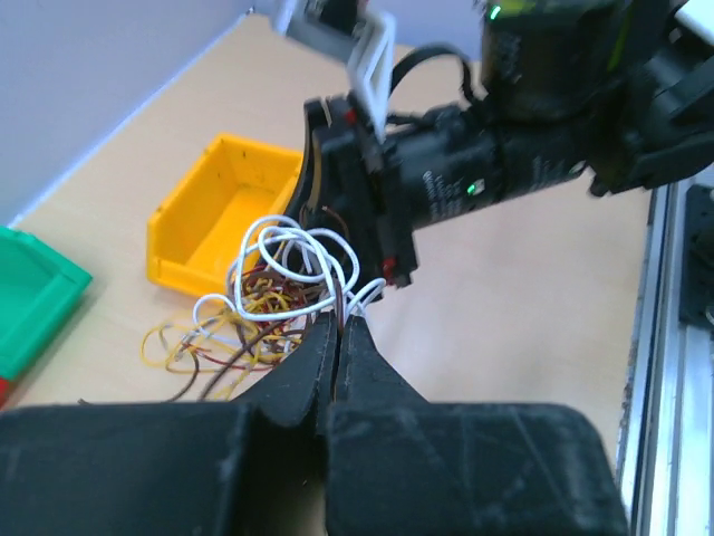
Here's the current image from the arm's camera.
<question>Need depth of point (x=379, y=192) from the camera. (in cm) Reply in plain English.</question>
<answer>Point (x=379, y=192) sits about 20.9 cm away.</answer>
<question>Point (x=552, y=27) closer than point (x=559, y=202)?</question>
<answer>Yes</answer>
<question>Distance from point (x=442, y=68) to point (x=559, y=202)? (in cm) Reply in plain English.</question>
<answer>That's roughly 30.3 cm.</answer>
